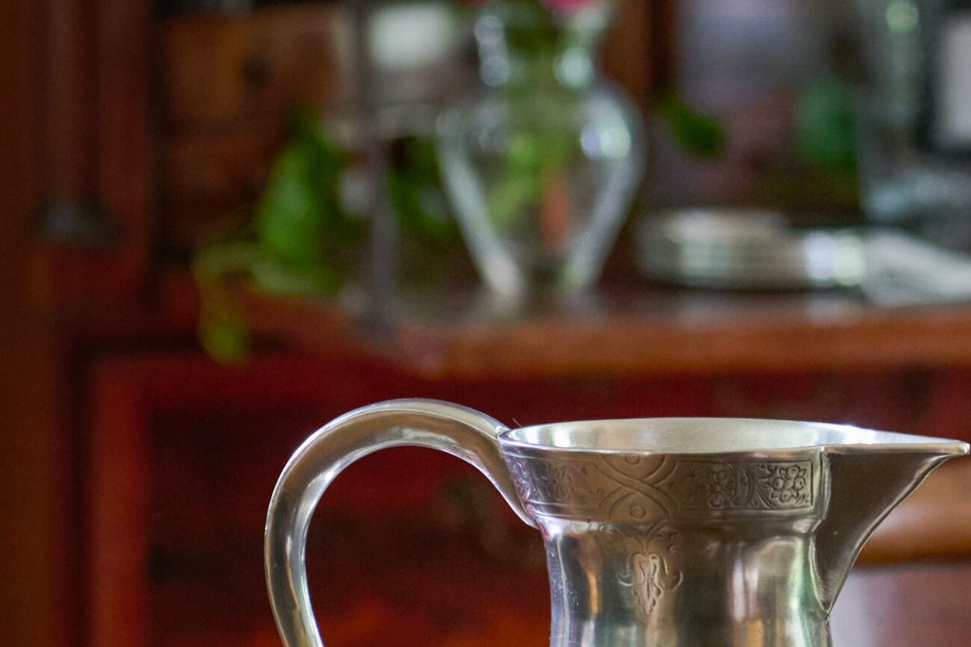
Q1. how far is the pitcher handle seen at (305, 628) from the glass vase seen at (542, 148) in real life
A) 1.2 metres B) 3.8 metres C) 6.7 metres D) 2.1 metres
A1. A

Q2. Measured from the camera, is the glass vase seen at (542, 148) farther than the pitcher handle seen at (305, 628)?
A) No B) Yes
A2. B

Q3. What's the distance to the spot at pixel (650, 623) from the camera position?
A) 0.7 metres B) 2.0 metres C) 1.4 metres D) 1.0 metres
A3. D

